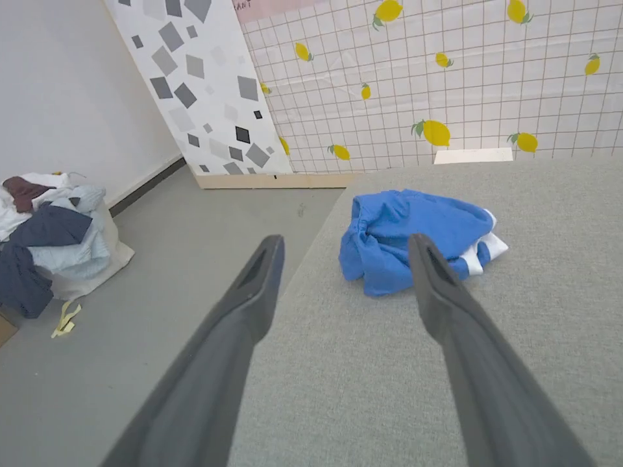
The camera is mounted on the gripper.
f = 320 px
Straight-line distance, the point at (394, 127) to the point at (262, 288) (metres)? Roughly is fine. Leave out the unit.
1.00
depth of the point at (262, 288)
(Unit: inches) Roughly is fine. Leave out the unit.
3
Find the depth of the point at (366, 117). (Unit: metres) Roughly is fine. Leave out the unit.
1.00
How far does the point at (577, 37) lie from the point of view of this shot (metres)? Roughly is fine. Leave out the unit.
0.66
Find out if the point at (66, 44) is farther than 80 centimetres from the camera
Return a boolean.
true
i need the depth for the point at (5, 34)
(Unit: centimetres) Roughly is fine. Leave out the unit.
117
